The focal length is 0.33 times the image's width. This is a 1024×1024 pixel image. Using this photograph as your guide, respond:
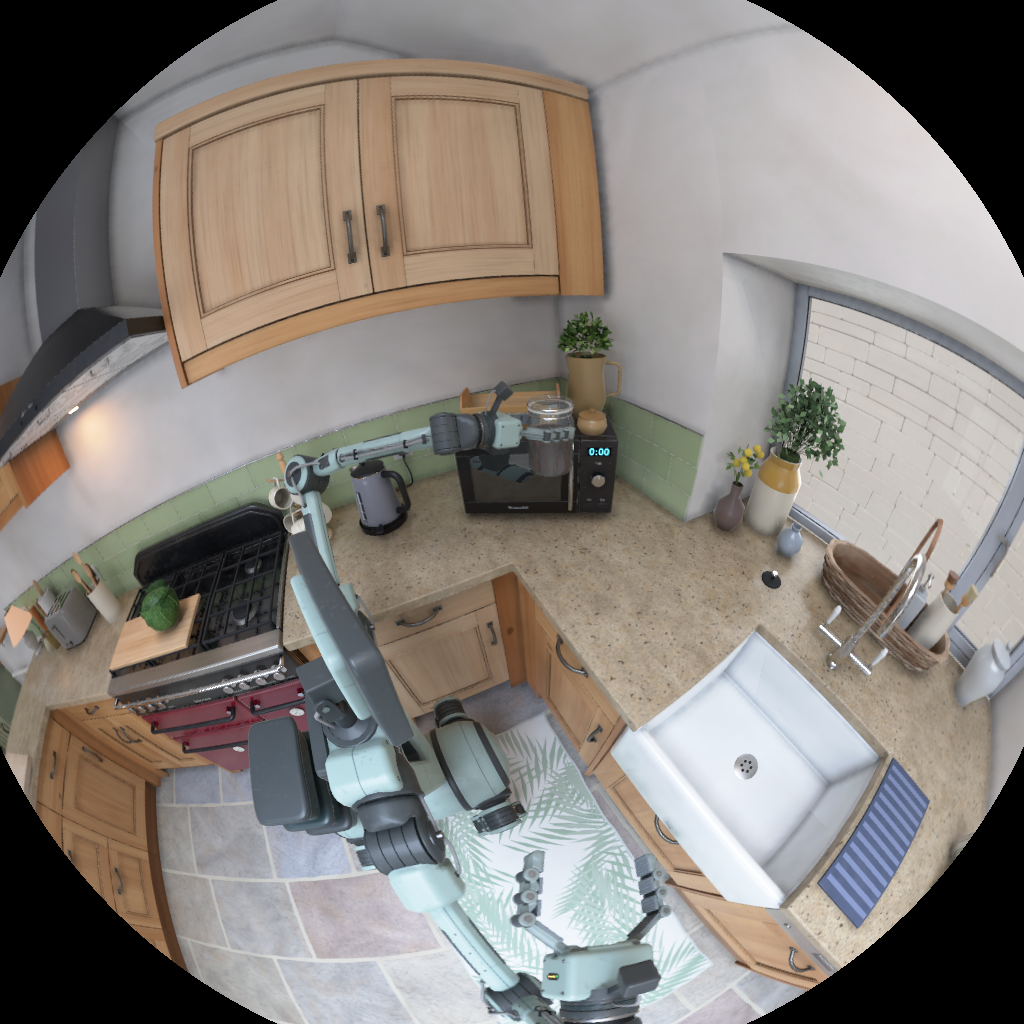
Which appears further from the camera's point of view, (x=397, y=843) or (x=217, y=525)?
(x=217, y=525)

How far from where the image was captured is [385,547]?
3.410ft

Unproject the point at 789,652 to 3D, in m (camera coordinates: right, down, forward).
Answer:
(0.690, 0.349, 0.594)

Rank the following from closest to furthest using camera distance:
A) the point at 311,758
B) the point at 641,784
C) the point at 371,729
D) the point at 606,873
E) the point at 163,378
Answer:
the point at 371,729 < the point at 311,758 < the point at 641,784 < the point at 163,378 < the point at 606,873

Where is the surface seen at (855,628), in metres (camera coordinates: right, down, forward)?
(0.980, 0.332, 0.569)

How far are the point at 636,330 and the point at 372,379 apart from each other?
3.008ft

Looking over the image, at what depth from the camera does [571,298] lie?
113.7cm

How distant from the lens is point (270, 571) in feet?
3.02

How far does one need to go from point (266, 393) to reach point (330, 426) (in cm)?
27.9

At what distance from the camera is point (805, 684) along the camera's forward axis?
54.5 cm

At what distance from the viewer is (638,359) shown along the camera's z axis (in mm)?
975

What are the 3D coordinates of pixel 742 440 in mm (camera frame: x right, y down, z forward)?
(755, -234, 918)

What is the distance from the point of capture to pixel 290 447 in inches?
41.26

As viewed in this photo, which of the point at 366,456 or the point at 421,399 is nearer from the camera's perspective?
the point at 366,456

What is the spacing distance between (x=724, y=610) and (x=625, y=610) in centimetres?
27.3

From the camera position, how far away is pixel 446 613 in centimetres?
101.4

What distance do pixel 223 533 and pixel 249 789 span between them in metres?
1.34

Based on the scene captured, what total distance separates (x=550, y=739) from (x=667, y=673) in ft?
3.08

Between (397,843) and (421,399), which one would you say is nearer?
(397,843)

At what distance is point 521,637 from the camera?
50.68 inches

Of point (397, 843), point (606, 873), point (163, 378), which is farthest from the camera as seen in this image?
point (606, 873)

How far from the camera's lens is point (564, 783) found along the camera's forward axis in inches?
43.07

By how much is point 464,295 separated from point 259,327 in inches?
21.84
